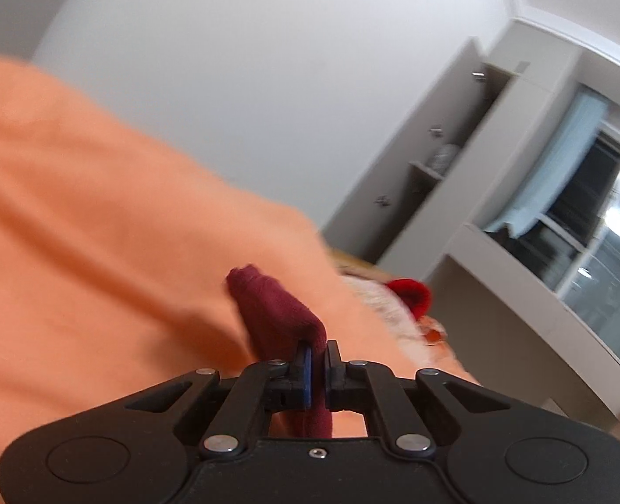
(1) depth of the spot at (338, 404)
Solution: ~97 mm
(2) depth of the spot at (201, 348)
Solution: ~213 mm
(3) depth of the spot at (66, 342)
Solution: ~142 mm
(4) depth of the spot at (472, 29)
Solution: ~1436 mm
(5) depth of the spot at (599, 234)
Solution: ~1555 mm
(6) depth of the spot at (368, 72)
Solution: ~1348 mm
